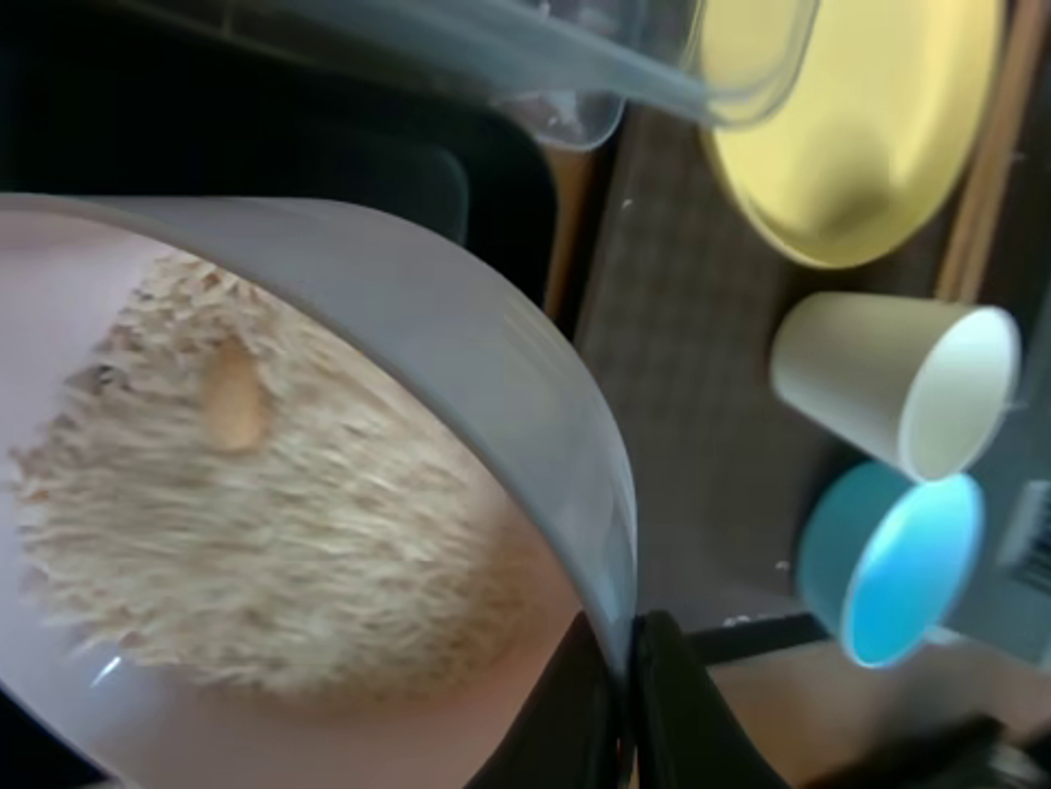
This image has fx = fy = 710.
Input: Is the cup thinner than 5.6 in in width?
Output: yes
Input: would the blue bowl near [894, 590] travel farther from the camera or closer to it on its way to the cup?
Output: closer
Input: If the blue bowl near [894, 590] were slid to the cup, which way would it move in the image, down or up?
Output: up
